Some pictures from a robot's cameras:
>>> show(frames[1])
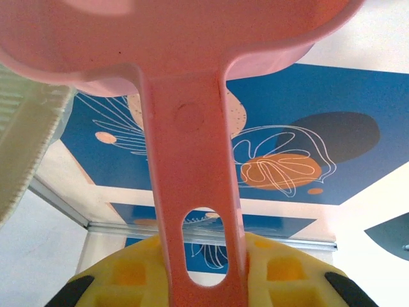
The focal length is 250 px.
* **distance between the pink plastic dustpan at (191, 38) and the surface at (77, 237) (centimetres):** 89
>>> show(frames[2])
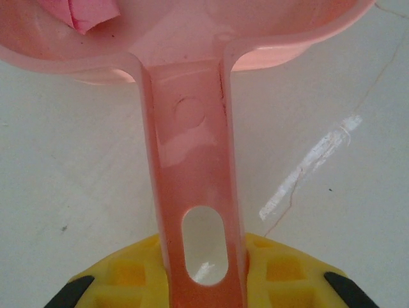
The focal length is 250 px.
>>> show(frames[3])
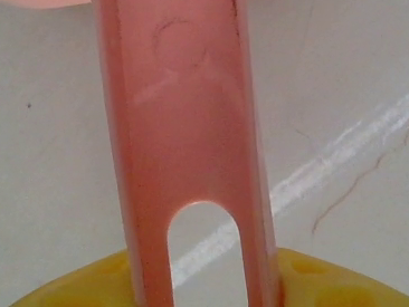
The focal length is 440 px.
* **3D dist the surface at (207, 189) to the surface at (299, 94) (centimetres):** 9
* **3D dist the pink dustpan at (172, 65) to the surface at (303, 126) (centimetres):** 9
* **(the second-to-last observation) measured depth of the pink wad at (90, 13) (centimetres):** 9
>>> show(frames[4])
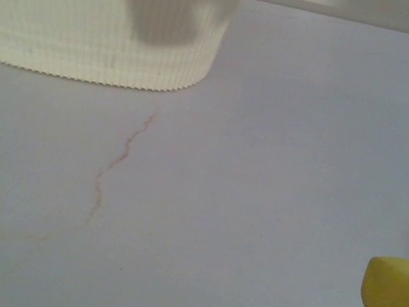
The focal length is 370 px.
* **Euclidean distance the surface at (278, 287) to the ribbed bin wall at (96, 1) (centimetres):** 19
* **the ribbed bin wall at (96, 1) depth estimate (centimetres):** 21
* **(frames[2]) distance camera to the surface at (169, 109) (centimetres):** 8
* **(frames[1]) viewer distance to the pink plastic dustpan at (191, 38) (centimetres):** 11
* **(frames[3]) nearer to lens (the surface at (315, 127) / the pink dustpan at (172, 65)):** pink dustpan at (172, 65)
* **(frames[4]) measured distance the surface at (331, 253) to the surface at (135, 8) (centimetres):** 18
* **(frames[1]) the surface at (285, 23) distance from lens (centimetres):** 11
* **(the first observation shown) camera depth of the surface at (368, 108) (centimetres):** 33
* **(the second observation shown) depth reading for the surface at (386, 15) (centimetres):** 11
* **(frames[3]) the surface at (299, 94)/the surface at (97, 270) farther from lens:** surface at (299, 94)
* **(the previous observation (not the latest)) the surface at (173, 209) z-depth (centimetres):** 8
